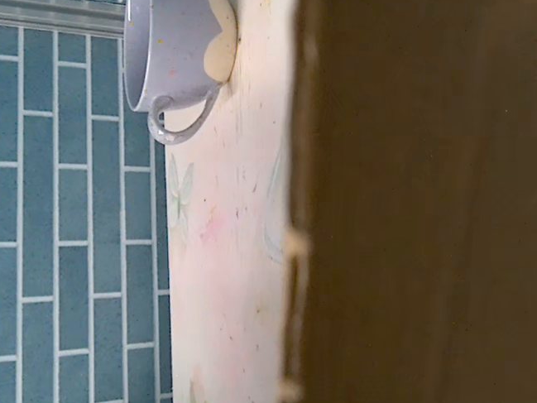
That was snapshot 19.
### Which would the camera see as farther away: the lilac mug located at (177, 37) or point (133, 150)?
Point (133, 150)

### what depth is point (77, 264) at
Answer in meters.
Roughly 0.72 metres

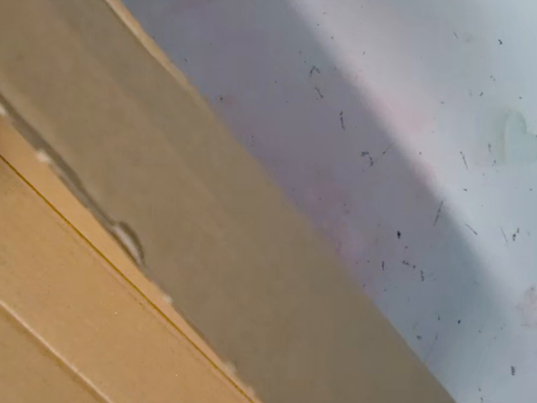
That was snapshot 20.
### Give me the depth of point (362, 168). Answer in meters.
Roughly 0.33 metres

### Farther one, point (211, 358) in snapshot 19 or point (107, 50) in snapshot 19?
Point (107, 50) in snapshot 19

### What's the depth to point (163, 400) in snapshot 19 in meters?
Roughly 0.74 metres

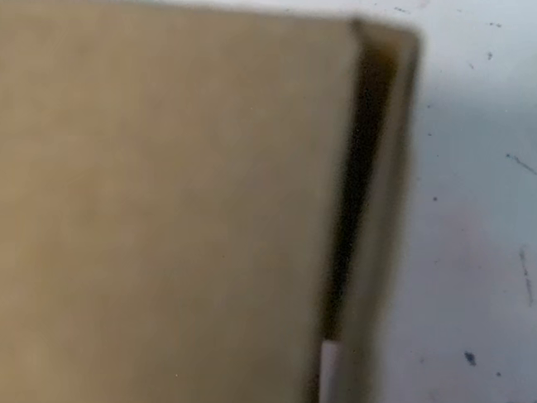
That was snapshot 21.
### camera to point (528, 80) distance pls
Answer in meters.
Roughly 0.21 metres

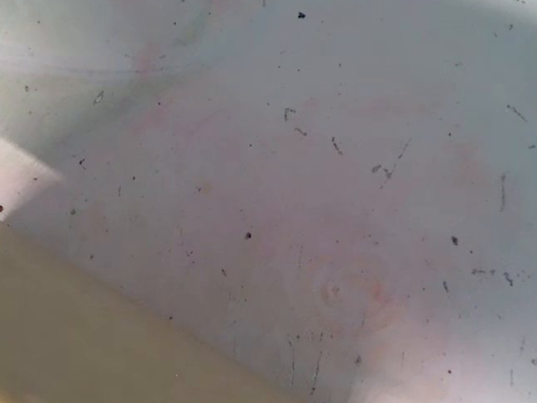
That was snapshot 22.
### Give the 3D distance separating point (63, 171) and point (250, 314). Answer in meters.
Roughly 0.13 metres

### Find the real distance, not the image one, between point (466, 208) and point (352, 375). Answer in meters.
Roughly 0.09 metres

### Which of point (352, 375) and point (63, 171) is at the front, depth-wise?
Point (352, 375)

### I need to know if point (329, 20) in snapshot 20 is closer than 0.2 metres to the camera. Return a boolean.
False

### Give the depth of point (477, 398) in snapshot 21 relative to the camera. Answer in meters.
Roughly 0.16 metres

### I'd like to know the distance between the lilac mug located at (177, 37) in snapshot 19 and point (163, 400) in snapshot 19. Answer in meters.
Roughly 0.48 metres

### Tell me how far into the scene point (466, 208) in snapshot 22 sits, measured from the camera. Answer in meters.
Roughly 0.26 metres

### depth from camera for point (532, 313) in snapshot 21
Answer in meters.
Roughly 0.17 metres

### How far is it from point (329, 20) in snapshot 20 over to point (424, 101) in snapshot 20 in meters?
Roughly 0.08 metres

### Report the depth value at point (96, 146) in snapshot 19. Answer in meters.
Roughly 0.75 metres

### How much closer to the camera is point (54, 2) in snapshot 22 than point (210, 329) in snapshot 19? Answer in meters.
0.20 metres

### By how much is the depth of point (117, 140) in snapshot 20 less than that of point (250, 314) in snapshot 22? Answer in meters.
0.17 metres

